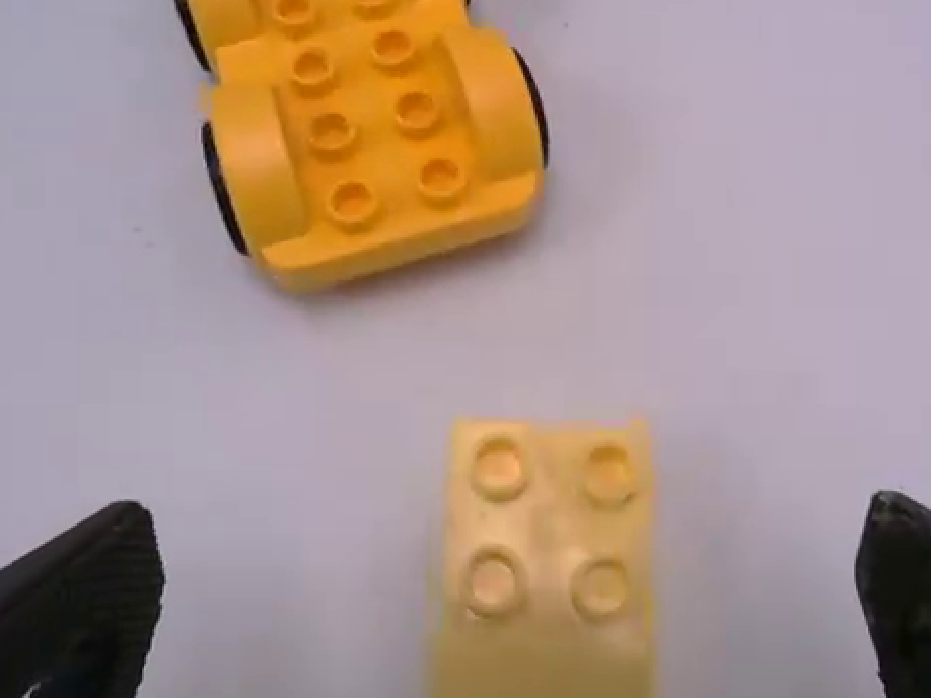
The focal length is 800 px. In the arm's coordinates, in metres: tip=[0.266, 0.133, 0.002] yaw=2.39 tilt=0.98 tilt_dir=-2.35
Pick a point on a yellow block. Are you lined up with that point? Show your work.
Yellow block: at (546, 650)
Going straight down, the gripper lands at: (502, 566)
Offset right in the image ~ 0.007 m
Offset up in the image ~ -0.010 m
Image right, in the arm's axes = (cos(yaw), sin(yaw)) = (cos(2.39), sin(2.39)) = (-0.731, 0.683)
Image up, in the arm's axes = (-sin(yaw), cos(yaw)) = (-0.683, -0.731)
Move = offset right * image right + offset up * image up = 0.007 * (-0.731, 0.683) + (-0.010) * (-0.683, -0.731) = (0.002, 0.012) m
Goal = tip + move = (0.266, 0.133) + (0.002, 0.012) = (0.268, 0.145) m
Length of the move = sqrt(0.002**2 + 0.012**2) = 0.012 m
Lined up (within 0.02 m)? 0.012 < 0.02, so yes
